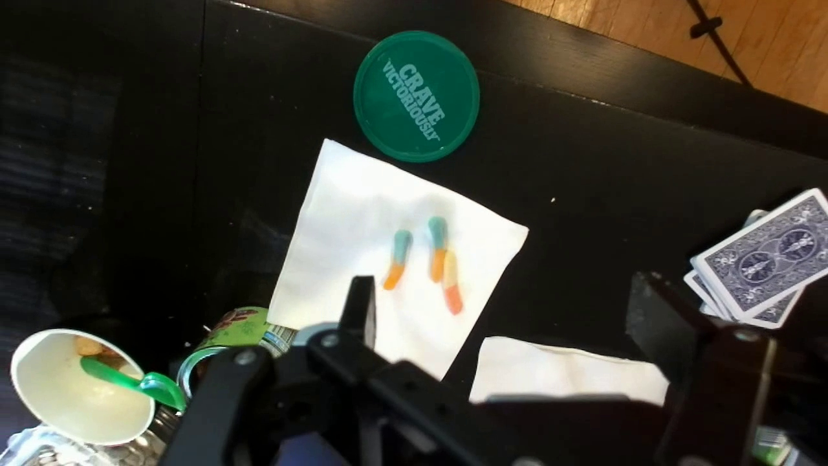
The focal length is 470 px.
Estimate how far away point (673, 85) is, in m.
0.322
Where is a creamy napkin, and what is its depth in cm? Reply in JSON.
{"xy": [369, 199], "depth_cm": 36.7}
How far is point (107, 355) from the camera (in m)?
0.434
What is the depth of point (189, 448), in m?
0.081
